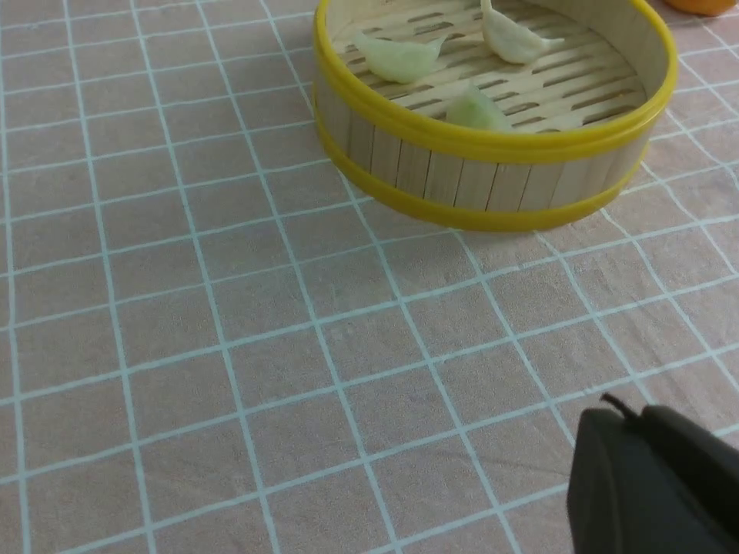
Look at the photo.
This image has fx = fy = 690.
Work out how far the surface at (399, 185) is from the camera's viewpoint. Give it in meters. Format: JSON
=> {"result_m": 0.397}
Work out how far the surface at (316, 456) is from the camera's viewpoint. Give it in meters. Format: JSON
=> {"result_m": 0.312}
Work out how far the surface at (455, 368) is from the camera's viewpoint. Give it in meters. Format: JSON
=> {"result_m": 0.345}
